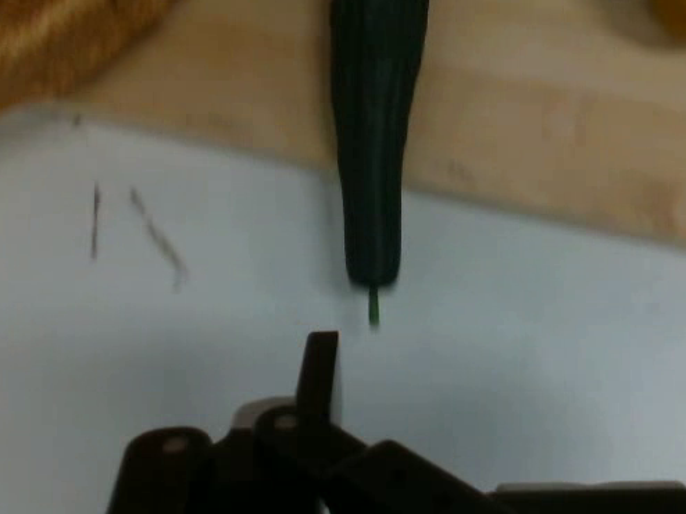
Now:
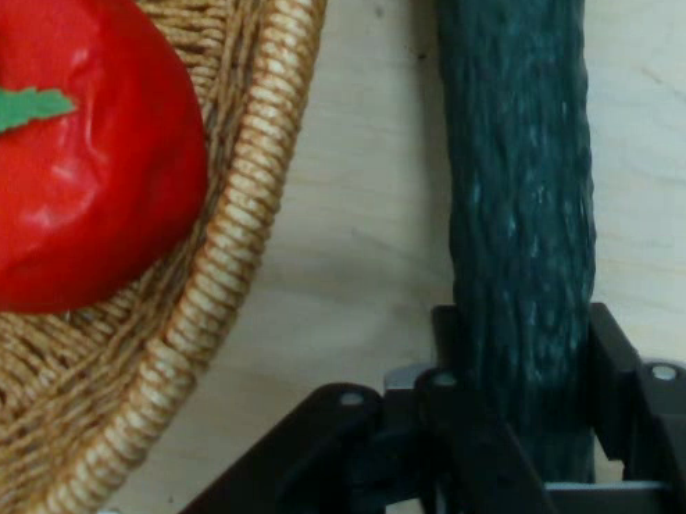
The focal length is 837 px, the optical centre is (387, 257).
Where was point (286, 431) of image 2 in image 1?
on the gripper
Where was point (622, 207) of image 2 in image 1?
out of view
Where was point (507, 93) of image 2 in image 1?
out of view
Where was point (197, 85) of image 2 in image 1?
out of view
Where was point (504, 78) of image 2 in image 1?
out of view
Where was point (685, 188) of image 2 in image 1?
out of view
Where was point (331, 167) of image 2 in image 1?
out of view
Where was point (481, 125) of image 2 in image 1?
out of view
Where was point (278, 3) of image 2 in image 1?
out of view
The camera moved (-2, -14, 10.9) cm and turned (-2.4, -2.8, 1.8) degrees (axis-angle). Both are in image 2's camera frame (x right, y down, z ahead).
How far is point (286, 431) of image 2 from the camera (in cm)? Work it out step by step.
Same point in image 1: it moves with the camera, so can't triangulate
Depth by eye ≈ 13.5 cm
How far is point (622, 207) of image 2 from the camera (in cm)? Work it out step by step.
Same point in image 1: out of view, so can't triangulate
Depth by eye ≈ 22.5 cm
